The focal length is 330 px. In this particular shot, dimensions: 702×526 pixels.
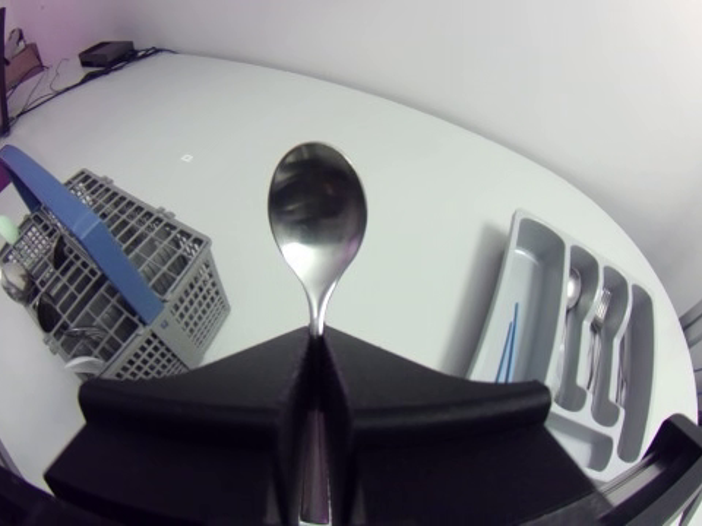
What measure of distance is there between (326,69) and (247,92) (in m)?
0.189

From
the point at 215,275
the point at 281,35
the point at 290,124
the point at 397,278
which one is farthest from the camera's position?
the point at 281,35

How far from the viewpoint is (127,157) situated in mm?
463

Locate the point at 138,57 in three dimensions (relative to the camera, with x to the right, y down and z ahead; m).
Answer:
(-0.650, -0.640, 0.730)

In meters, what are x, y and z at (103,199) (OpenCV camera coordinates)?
(-0.240, -0.060, 0.254)

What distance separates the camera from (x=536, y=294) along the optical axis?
39.4cm

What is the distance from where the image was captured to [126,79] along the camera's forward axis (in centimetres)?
65.3

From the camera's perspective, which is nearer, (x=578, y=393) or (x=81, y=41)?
(x=578, y=393)

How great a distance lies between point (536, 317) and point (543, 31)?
47.8 cm

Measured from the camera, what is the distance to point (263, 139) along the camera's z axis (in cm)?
51.4

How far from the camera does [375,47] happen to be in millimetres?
578

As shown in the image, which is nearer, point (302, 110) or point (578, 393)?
point (578, 393)

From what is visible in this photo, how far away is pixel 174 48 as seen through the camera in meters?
0.759

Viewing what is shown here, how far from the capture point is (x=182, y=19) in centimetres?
66.7

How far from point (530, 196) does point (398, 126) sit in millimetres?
274

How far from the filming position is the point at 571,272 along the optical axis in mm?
389

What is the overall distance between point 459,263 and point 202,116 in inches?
20.68

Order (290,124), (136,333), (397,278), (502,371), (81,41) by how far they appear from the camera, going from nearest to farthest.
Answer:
(136,333)
(502,371)
(397,278)
(290,124)
(81,41)

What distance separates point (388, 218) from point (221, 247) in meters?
0.218

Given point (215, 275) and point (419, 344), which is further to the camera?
point (419, 344)

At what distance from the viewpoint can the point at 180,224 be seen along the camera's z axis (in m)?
0.245

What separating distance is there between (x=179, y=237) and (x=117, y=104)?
63.1cm

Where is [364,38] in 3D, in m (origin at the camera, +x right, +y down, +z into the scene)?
(0.039, -0.458, 0.570)
